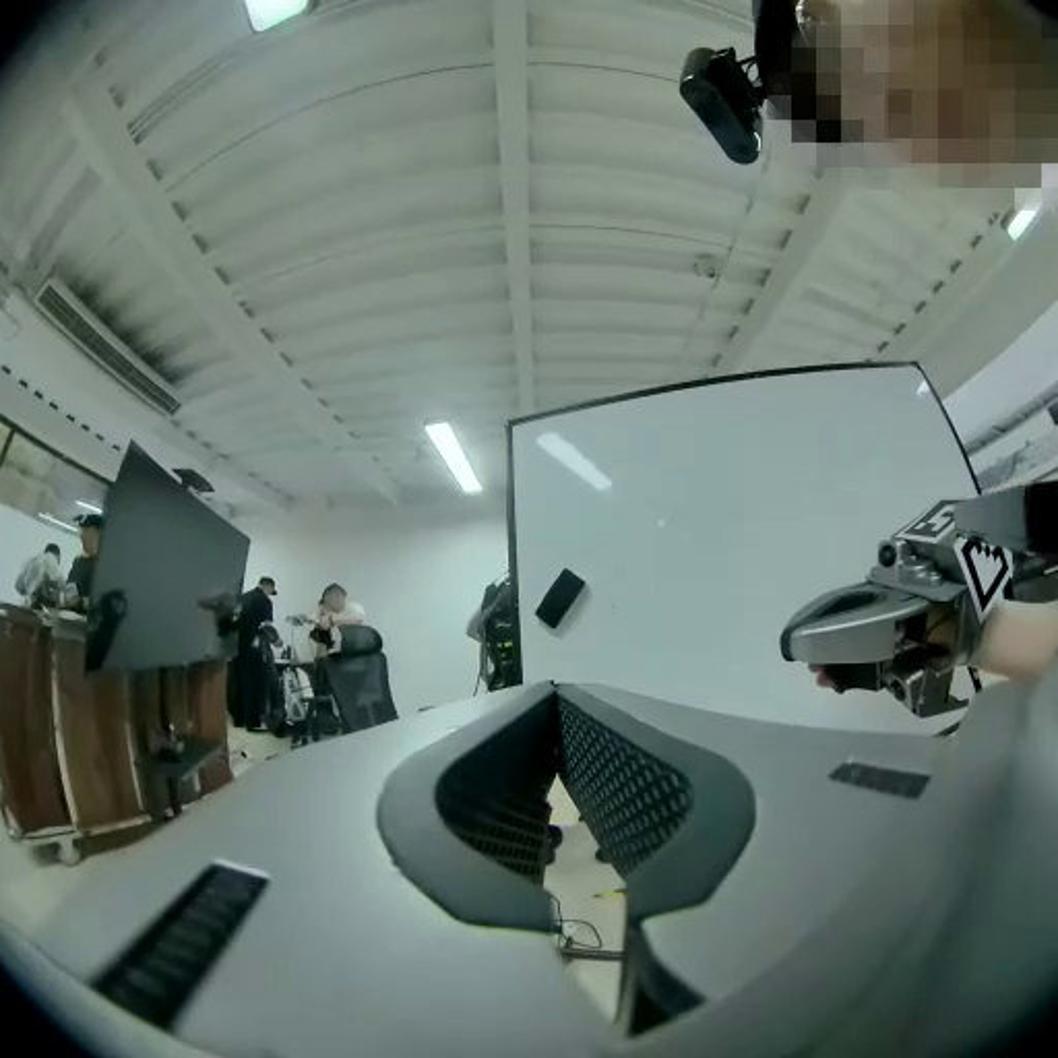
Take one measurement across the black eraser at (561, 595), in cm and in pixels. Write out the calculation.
Actual size ≈ 10.8 cm
Endpoints: (544, 622), (575, 576)
Apparent size = √((575 - 544)² + (622 - 576)²) = 55 px
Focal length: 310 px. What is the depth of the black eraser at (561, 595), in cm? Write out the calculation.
Distance = focal length · actual size / apparent size = 310 · 10.8 / 55 = 60.9 cm
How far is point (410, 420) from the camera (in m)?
2.59
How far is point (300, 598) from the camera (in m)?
3.36
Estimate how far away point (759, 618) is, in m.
0.50
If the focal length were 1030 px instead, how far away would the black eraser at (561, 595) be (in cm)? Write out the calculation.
Distance = focal length · actual size / apparent size = 1030 · 10.8 / 55 = 202.3 cm
